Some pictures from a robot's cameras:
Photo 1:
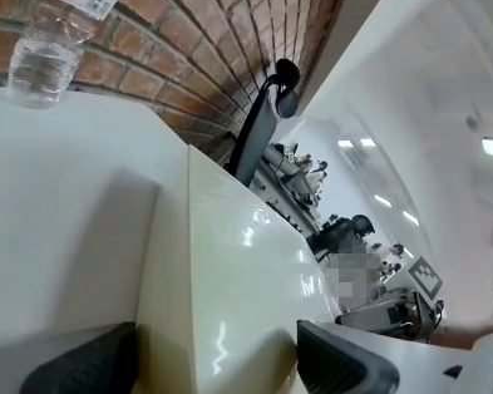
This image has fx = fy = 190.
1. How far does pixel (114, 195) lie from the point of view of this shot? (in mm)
142 mm.
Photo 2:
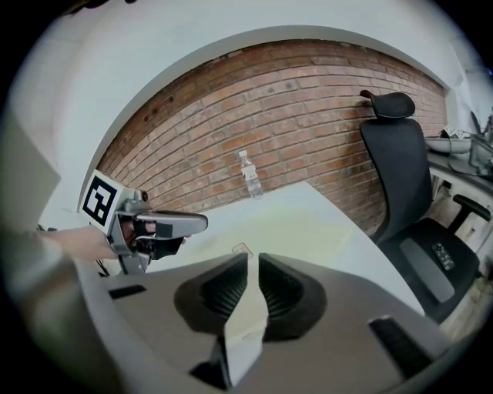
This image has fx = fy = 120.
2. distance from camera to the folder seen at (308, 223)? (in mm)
298 mm.
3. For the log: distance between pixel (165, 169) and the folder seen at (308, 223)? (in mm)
718 mm.
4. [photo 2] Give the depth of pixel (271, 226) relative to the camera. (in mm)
347 mm.
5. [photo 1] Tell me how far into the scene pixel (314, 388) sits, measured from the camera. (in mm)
53 mm.
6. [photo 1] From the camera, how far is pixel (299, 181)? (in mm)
1367 mm.
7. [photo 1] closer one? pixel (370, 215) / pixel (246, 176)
Pixel (246, 176).
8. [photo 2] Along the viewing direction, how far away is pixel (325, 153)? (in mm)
487 mm.
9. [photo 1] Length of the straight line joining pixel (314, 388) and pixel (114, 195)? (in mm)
189 mm.
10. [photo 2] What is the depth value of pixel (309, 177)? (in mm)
539 mm.
